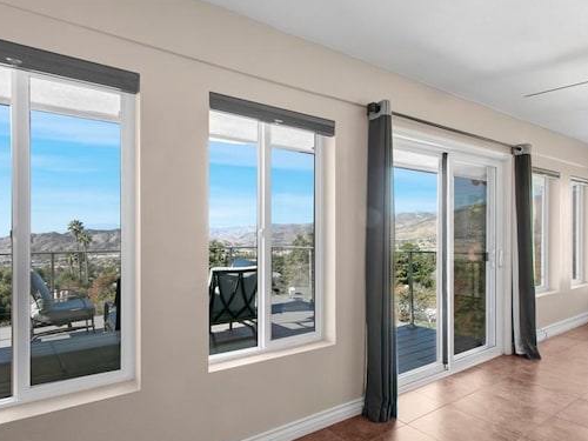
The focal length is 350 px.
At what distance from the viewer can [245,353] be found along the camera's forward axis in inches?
91.8

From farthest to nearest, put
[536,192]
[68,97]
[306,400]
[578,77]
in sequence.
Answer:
1. [536,192]
2. [578,77]
3. [306,400]
4. [68,97]

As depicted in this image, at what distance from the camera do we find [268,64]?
7.61 feet

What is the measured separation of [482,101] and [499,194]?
1.14 metres

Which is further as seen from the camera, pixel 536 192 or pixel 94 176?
pixel 536 192

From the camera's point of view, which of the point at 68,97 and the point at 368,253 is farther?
the point at 368,253

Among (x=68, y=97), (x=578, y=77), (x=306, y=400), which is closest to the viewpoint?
(x=68, y=97)

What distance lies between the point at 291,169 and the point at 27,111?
1.61 metres

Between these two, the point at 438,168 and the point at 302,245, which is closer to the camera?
the point at 302,245

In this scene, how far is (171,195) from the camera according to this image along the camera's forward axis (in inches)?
76.4

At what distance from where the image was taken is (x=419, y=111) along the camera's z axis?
3.24m

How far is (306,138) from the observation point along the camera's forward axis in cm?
270

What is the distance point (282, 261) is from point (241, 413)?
1022mm

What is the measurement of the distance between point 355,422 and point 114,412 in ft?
5.63

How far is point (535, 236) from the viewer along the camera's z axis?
209 inches

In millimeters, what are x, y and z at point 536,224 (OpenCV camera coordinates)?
(3410, 58, 5311)

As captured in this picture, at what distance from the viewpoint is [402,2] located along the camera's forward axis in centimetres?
214

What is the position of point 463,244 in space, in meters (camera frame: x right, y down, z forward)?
(1.82, 0.26, 4.00)

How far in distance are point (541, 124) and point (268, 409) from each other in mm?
4759

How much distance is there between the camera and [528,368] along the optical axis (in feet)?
12.7

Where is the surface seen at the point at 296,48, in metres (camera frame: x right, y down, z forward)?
(0.01, -1.17, 2.47)

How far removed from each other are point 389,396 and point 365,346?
0.39 meters

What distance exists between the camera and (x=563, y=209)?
5451mm
